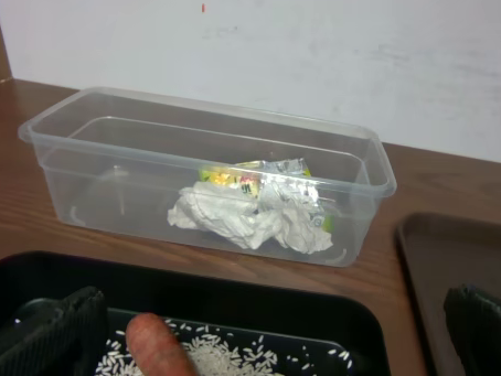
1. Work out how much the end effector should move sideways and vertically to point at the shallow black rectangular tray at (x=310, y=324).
3 centimeters to the right and 14 centimeters down
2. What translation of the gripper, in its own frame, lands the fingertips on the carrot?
7 centimeters to the left, 12 centimeters down and 8 centimeters forward
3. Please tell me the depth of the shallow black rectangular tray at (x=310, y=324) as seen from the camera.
27 centimeters
